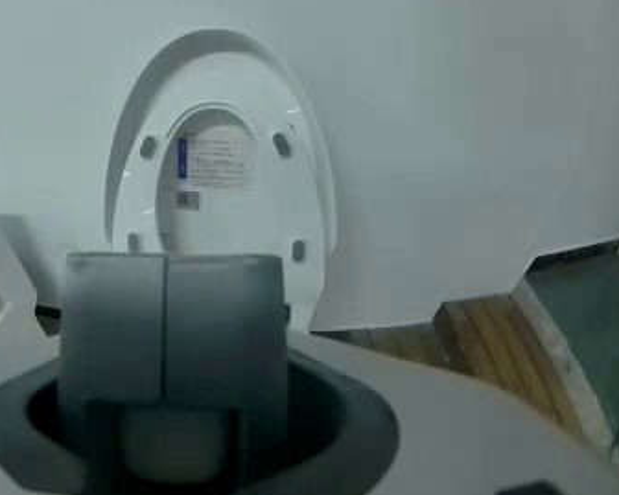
[request] Please tell me the depth of the lid at (212,166) as seen from the camera. (in cm)
[reply] 47.5 cm
[request] How far away does pixel (297,133) sit from the point where this was shot (cm)?
[reply] 43.8 cm
[request] From the camera, how far is pixel (19,264) (cm)?
[reply] 54.2 cm
[request] Tell me which of pixel (146,162) and pixel (448,177) sits nearer to the lens.
[reply] pixel (146,162)
